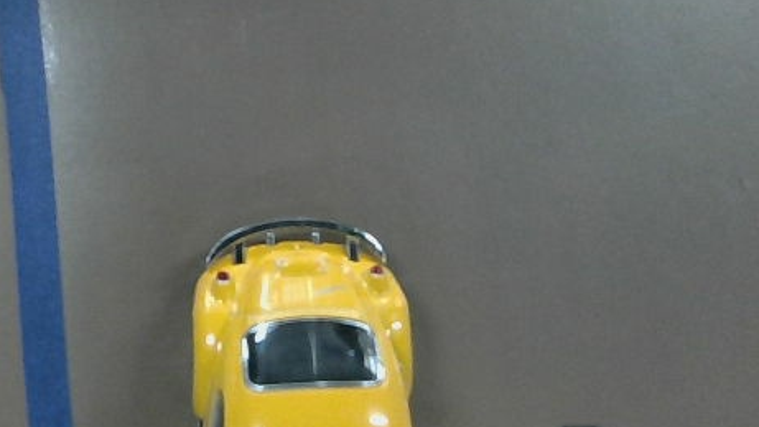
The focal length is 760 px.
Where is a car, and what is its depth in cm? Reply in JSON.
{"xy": [300, 305], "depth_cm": 15.5}
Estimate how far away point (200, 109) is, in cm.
18.8
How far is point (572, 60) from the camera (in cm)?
19.6
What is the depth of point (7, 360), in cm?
17.8
